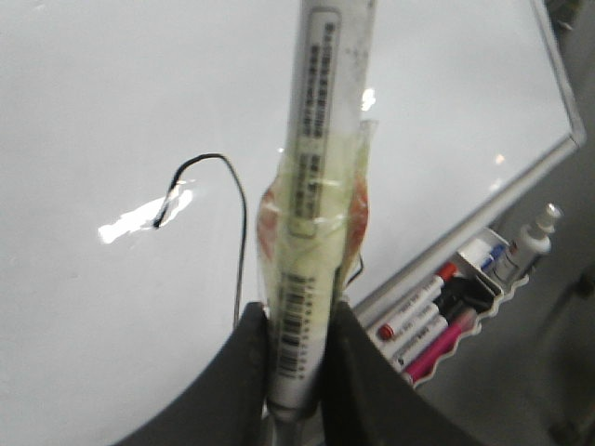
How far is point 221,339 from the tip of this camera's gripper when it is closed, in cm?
17.7

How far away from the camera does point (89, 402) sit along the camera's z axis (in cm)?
23.7

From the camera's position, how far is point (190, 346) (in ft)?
0.88

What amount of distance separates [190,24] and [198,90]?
0.129 ft

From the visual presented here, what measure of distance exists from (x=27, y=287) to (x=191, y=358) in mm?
96

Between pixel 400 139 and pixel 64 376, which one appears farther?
pixel 400 139

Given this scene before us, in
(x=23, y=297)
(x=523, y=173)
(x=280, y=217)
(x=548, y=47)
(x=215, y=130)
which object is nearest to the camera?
(x=280, y=217)

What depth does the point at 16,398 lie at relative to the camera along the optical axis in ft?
0.72

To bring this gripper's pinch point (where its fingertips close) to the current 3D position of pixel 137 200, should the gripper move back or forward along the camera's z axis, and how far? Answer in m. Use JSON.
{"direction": "forward", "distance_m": 0.137}

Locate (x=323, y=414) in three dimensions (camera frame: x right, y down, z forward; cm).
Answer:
(0.6, 4.7, 10.2)

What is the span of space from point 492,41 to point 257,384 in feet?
1.59

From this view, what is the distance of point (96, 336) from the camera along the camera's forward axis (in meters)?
0.24

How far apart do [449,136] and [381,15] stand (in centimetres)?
12.4

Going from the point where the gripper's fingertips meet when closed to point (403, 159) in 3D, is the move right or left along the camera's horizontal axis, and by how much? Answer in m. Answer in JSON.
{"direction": "right", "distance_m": 0.087}

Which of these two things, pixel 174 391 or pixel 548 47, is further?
pixel 548 47

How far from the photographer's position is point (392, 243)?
368 mm

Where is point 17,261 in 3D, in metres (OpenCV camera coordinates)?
(-0.133, 0.027, 0.220)

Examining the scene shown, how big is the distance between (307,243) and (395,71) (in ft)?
1.05

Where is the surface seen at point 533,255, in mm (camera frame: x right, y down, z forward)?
(302, 66, 593)

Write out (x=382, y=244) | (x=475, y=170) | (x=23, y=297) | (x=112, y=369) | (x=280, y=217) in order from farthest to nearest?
(x=475, y=170)
(x=382, y=244)
(x=112, y=369)
(x=23, y=297)
(x=280, y=217)

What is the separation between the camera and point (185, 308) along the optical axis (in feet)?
0.88

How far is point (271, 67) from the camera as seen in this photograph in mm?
308

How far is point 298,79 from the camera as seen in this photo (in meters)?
0.09

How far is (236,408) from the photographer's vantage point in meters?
0.07

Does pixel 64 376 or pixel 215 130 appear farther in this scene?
pixel 215 130

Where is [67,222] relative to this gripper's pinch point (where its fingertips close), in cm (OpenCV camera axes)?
(-11.6, -2.4, 11.7)

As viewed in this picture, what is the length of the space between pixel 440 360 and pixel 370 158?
0.26 m
